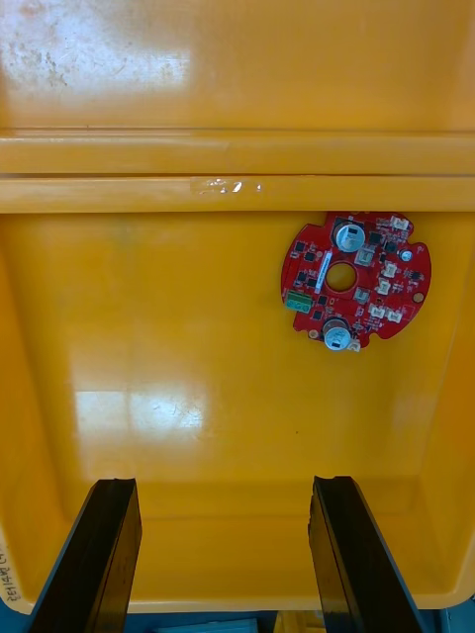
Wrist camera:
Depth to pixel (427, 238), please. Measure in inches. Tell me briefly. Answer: In this image, the depth of pixel (427, 238) is roughly 9.6 in.
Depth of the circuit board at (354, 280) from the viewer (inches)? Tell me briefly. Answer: From the viewpoint of this photo, the circuit board at (354, 280) is 9.8 in away.
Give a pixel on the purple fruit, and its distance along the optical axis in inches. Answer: I can't tell, because I don't see any purple fruit.
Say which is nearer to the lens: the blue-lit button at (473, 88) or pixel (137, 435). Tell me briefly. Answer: I can't see the blue-lit button here.
